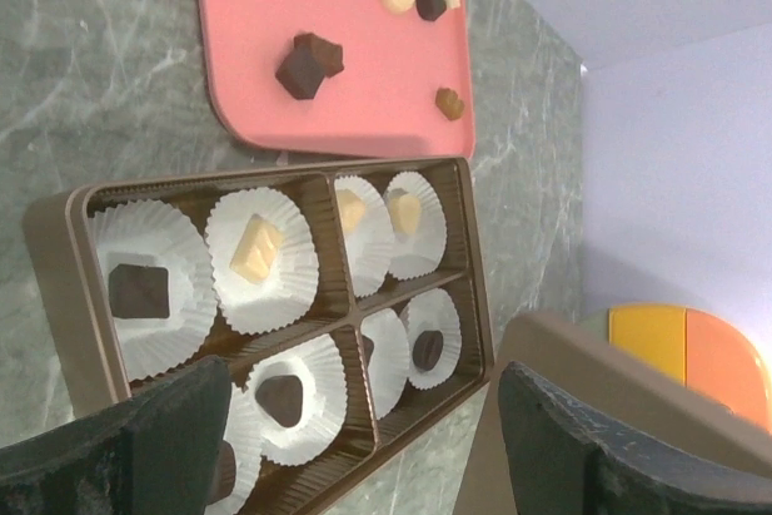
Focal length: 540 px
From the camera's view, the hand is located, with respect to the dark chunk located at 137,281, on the right.
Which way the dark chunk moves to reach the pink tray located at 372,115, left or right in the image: right.
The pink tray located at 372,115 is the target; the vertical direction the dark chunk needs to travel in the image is up.
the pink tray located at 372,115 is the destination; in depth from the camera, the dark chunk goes farther
